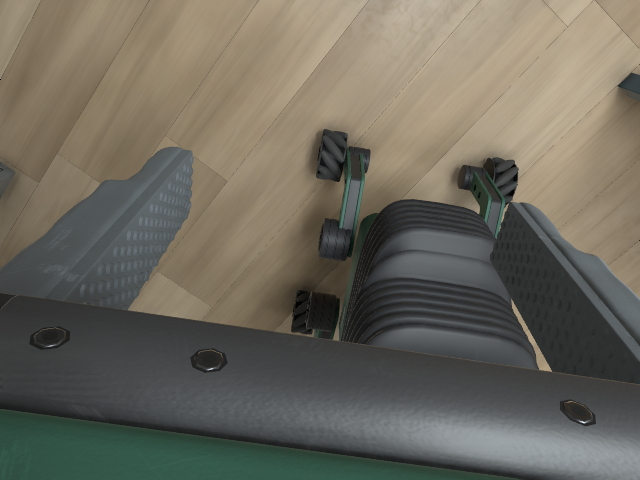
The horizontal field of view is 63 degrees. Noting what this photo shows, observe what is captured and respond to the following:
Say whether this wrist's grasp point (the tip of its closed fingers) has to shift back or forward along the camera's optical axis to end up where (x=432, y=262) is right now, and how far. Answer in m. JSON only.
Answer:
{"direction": "forward", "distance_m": 0.687}

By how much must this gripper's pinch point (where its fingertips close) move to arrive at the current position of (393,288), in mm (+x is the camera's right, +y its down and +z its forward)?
(109, 90, 650)

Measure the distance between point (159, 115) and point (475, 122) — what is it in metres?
0.77

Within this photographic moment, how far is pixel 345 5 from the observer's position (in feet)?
3.79

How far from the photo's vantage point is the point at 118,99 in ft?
4.14

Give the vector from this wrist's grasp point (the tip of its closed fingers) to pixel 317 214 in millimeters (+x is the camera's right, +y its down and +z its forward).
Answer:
(-16, -56, 1197)

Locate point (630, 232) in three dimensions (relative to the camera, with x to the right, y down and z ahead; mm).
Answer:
(827, -20, 1381)

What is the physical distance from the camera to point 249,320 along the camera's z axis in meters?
1.54

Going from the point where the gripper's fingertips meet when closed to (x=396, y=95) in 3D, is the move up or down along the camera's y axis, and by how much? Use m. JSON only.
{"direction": "up", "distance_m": 0.334}

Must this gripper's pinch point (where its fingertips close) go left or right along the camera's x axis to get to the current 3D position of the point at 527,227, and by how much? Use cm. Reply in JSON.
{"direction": "right", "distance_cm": 5.6}

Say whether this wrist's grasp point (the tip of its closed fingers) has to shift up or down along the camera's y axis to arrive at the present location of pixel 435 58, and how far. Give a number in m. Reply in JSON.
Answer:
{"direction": "up", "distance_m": 0.408}

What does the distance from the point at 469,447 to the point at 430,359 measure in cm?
1.6

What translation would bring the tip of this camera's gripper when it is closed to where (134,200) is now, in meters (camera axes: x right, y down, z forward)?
(-0.058, 0.002, -0.051)

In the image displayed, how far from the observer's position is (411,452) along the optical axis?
0.198 ft

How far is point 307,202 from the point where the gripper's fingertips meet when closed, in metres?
1.19

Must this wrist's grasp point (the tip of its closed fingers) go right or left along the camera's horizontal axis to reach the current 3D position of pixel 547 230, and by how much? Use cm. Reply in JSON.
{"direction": "right", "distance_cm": 6.1}

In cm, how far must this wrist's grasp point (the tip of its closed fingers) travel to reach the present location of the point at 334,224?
93.1

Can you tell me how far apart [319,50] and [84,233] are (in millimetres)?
1170

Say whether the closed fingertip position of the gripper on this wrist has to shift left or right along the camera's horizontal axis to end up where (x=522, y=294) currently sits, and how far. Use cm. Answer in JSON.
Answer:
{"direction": "right", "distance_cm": 5.3}

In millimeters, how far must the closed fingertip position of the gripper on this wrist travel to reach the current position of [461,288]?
715
